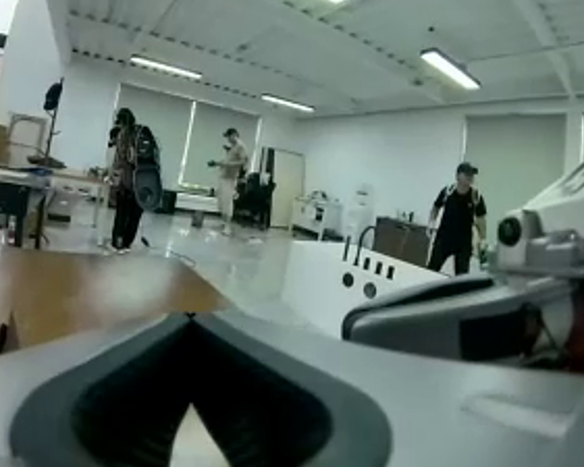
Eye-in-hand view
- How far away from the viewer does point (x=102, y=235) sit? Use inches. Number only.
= 133.6
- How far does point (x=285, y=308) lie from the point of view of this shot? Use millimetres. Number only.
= 2895
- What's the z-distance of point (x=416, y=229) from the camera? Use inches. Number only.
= 196.8
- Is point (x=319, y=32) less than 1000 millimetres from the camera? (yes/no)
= No
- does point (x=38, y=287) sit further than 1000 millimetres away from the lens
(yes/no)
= No
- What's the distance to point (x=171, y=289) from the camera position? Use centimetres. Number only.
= 81.7
